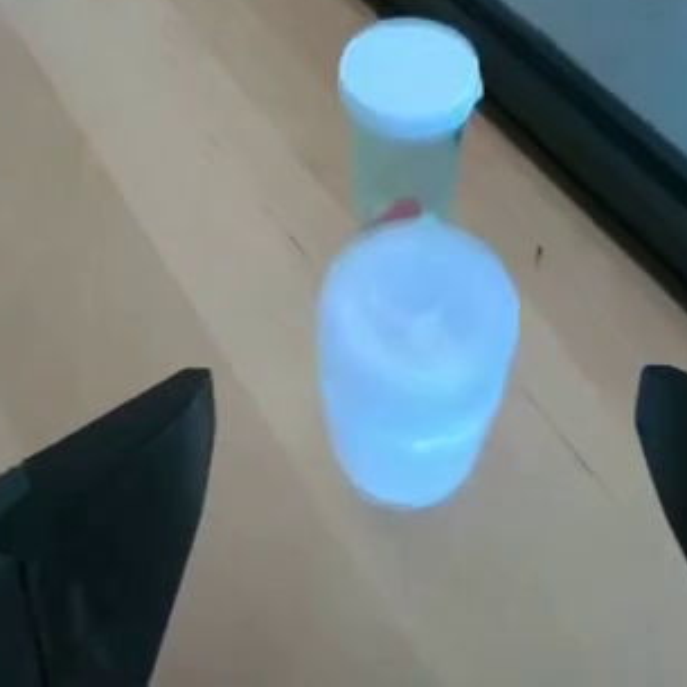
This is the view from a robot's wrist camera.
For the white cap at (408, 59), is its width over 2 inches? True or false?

false

